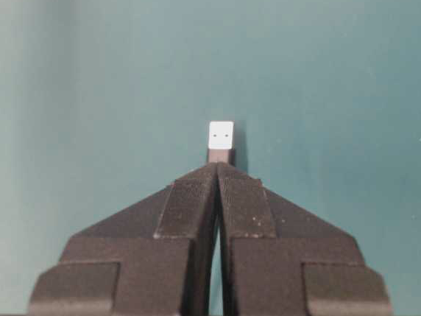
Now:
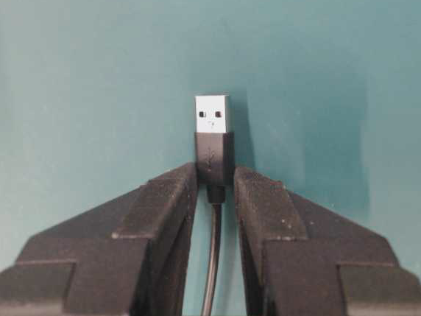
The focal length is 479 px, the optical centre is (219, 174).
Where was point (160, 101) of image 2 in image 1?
[182, 125]
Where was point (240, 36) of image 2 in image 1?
[244, 85]
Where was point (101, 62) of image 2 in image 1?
[142, 94]
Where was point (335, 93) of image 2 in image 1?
[309, 129]
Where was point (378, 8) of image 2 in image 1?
[340, 74]
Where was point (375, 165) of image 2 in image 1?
[336, 182]
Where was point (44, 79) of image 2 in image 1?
[96, 102]
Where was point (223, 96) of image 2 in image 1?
[230, 122]
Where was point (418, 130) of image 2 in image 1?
[366, 159]
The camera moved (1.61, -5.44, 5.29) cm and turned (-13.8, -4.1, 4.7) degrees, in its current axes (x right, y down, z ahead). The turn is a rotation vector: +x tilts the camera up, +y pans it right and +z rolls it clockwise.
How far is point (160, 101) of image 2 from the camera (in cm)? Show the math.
In image 1: (182, 125)
Lens distortion: small
Corrected for the turn = (182, 125) rotated by (13.8, 4.1, -4.7) degrees = (206, 6)
Shift in y = 6 - 101 = -95 px
Pixels from centre = 6 - 174 = -168 px
Depth = (focal length * move down - pixels from centre * move ahead) / shift = (479 * (-5.44) - (-168) * 5.29) / (-95) = (-2605.76 - (-888.72)) / (-95) = -1717.04 / (-95) = 18.1 cm
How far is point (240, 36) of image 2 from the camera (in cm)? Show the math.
In image 1: (244, 85)
Lens distortion: small
Corrected for the turn = (244, 85) rotated by (13.8, 4.1, -4.7) degrees = (269, -47)
Shift in y = -47 - 36 = -83 px
Pixels from centre = -47 - 174 = -221 px
Depth = (focal length * move down - pixels from centre * move ahead) / shift = (479 * (-5.44) - (-221) * 5.29) / (-83) = (-2605.76 - (-1169.09)) / (-83) = -1436.67 / (-83) = 17.3 cm
